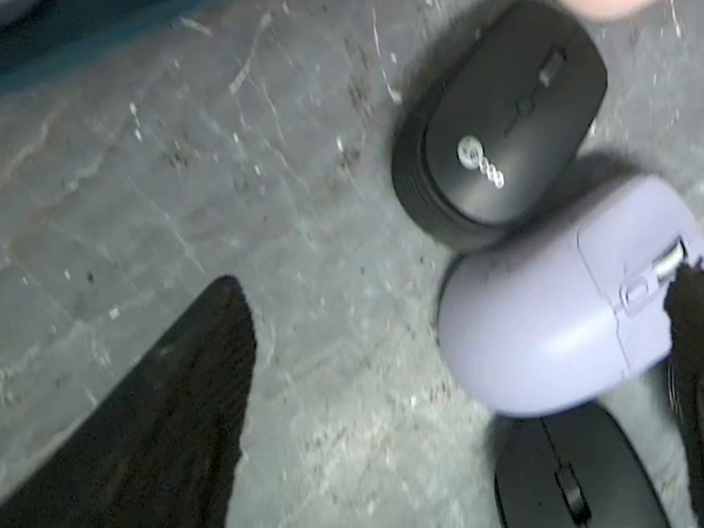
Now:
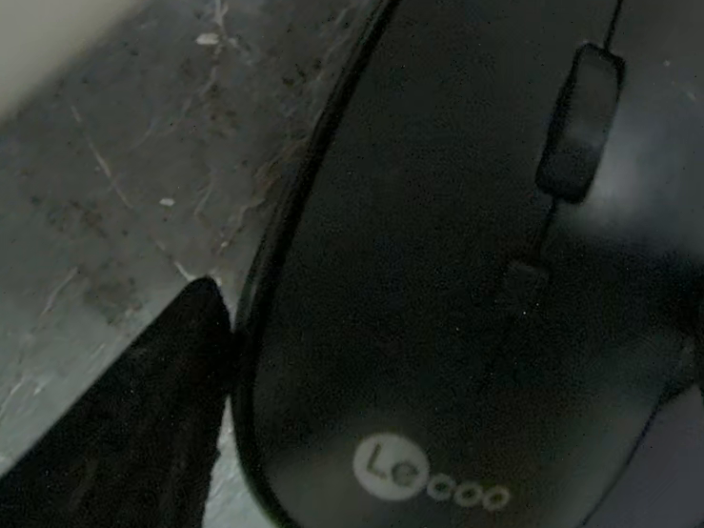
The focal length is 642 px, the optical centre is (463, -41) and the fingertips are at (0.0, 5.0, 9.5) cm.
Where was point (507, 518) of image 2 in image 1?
[500, 186]
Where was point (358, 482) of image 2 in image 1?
[458, 157]
